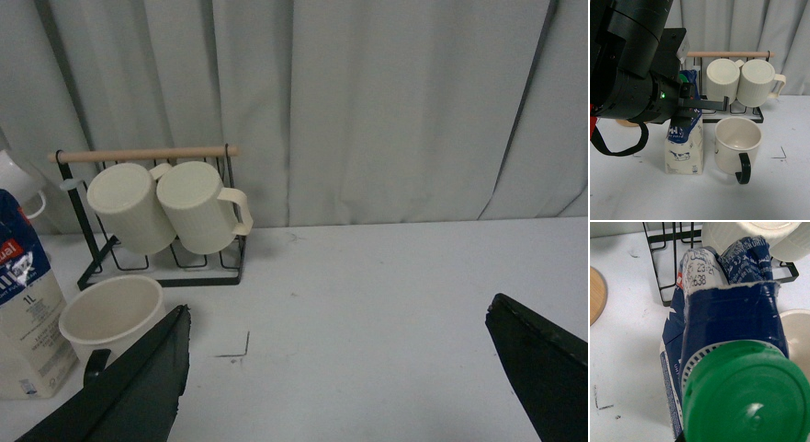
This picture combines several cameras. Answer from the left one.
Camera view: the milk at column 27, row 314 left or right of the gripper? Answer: left
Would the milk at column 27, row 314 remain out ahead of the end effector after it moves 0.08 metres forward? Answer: yes
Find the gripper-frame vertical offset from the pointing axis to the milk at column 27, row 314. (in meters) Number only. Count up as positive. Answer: -0.160
